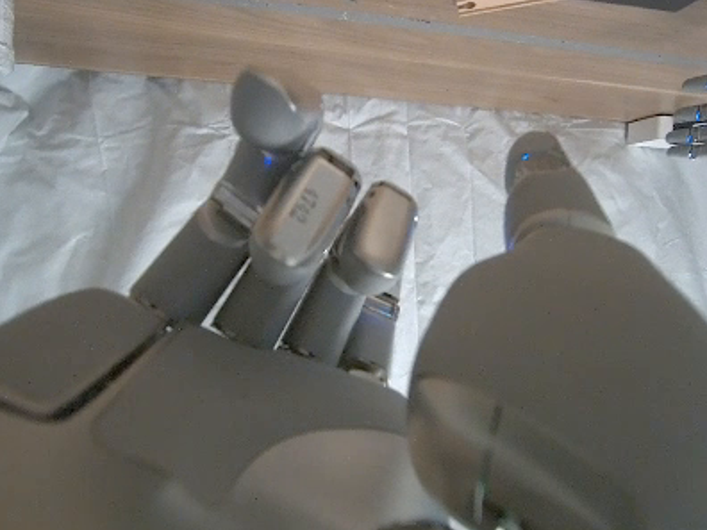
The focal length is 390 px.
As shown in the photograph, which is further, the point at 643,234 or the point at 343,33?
the point at 643,234

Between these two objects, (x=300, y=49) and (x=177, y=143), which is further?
(x=177, y=143)

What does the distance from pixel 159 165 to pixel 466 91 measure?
51.1cm

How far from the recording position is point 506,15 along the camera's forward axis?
0.413 metres

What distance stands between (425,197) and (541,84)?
0.246 m

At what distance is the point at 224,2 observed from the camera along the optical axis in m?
0.400

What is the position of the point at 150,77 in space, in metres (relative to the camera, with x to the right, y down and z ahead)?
(-0.325, -0.279, 0.629)

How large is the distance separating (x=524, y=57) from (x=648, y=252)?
56.5cm

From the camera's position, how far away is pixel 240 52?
521 mm

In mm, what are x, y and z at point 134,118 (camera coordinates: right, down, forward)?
(-348, -216, 626)

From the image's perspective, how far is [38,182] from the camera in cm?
61.0

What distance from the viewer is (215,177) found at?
2.071 ft

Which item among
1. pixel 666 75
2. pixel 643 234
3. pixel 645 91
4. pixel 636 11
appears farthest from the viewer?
pixel 643 234

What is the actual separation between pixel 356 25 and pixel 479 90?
0.929 feet

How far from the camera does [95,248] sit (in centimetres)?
63.4

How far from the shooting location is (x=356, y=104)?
68.7 cm

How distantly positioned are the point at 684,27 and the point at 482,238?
0.397m

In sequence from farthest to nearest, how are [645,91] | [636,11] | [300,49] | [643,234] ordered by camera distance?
1. [643,234]
2. [645,91]
3. [300,49]
4. [636,11]

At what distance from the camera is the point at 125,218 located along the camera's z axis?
0.631 meters

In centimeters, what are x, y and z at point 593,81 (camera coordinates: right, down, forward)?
(36.6, -25.9, 59.2)

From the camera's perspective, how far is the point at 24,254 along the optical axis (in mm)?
612

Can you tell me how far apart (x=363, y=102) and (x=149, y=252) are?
1.389 feet

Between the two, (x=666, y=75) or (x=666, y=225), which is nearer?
(x=666, y=75)
